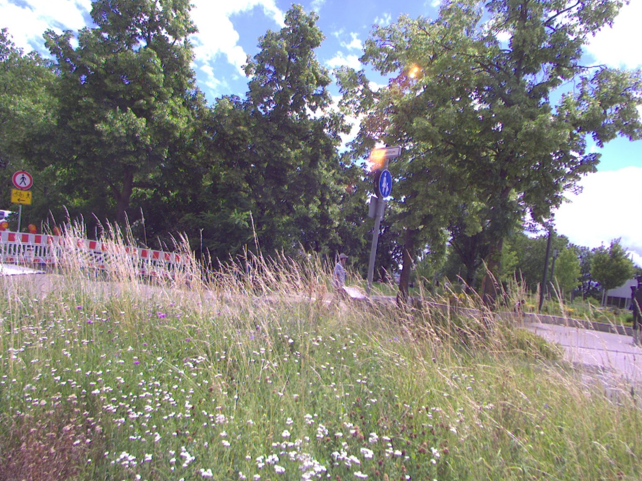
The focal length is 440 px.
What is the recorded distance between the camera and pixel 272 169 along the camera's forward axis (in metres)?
18.6

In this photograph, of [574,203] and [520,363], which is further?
[574,203]

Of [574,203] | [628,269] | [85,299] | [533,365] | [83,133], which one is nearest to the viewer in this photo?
[533,365]

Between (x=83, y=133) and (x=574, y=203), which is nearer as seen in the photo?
(x=574, y=203)

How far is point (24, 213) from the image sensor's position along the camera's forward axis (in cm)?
1899

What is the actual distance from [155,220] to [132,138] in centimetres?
584

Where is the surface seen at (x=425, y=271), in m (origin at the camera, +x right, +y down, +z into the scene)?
(15.94, 4.60, 66.91)

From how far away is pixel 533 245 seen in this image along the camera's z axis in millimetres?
71446

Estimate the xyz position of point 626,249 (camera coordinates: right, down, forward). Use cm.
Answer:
(2183, 62, 3149)

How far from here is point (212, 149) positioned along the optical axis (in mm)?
16841

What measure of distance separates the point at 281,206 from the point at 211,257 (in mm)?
3474

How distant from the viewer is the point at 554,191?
42.8ft

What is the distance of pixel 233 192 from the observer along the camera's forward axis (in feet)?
55.5

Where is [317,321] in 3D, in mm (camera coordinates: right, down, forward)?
(-46, 989, 5494)

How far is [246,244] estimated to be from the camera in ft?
57.1

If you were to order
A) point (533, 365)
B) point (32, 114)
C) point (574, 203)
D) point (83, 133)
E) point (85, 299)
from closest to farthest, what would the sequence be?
point (533, 365), point (85, 299), point (574, 203), point (83, 133), point (32, 114)

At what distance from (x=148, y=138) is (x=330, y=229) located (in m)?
8.41

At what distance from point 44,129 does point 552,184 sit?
1715cm

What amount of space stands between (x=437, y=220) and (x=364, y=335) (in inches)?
345

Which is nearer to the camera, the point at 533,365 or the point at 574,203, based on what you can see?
the point at 533,365

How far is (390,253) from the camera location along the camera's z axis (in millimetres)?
50208

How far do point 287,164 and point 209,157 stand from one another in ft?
11.1

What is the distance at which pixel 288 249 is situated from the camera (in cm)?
2208
